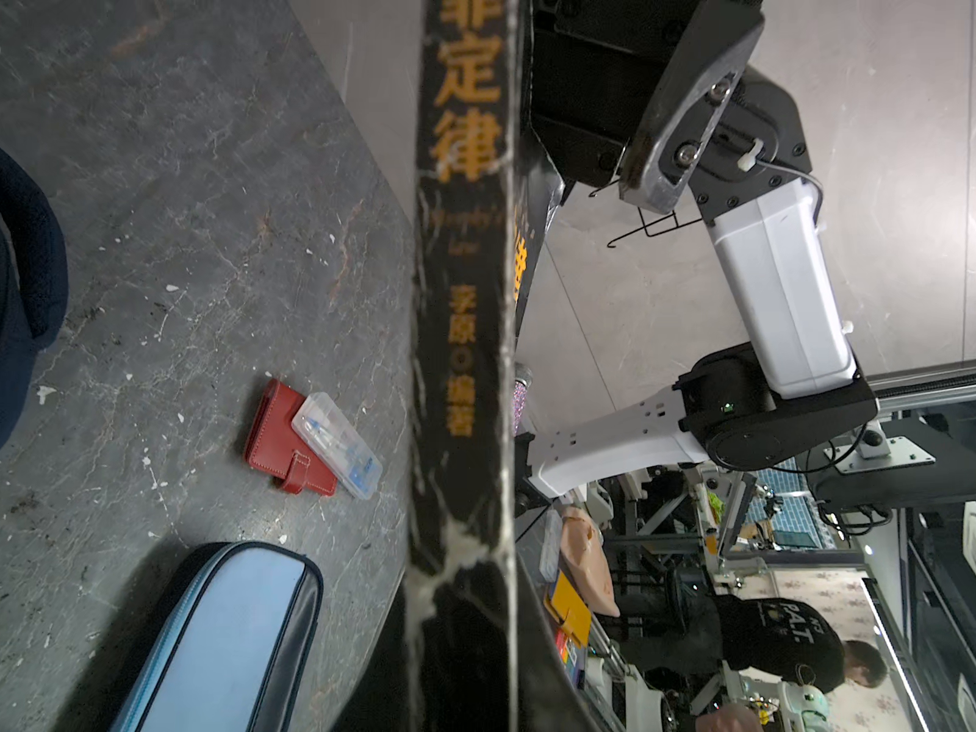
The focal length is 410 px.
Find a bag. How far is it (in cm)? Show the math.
Location: (224, 664)
Opposite edges: (161, 630), (302, 669)
Apparent size = √((302 - 161)² + (669 - 630)²) = 146 px
True size ≈ 10.4 cm
Distance = focal length × true size / apparent size = 410 × 10.4 / 146 = 29.2 cm
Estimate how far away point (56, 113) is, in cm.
30.4
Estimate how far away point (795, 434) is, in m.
0.331
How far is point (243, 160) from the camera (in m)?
0.432
